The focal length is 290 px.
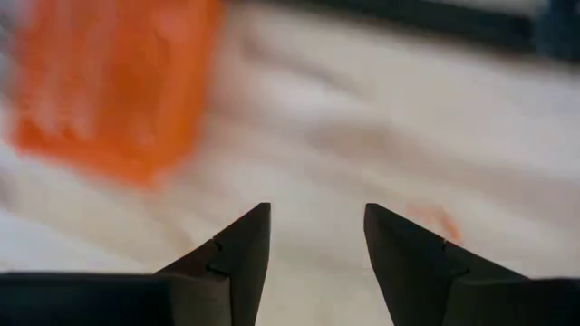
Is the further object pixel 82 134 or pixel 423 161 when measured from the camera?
pixel 82 134

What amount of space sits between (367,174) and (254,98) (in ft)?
0.332

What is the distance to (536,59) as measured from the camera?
0.191 metres

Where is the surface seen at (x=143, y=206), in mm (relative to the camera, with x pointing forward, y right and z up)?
(241, -121, -35)

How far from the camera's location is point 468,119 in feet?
0.652

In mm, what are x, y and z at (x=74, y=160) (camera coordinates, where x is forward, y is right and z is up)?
(188, -139, 2)

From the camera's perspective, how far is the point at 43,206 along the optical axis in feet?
0.845

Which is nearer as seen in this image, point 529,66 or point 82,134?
point 529,66

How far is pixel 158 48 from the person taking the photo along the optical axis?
0.230 meters

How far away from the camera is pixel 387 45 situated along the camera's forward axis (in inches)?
8.09

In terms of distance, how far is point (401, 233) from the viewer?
78 millimetres

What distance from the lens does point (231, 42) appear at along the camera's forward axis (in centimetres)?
22.4

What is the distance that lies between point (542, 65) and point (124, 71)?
0.990ft

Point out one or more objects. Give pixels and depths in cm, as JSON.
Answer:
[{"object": "orange basket", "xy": [110, 81], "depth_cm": 23.6}]

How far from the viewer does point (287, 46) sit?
0.711 feet

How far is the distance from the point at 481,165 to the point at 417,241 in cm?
16.0

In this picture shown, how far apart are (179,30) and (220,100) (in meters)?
0.063

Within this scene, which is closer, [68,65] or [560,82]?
[560,82]
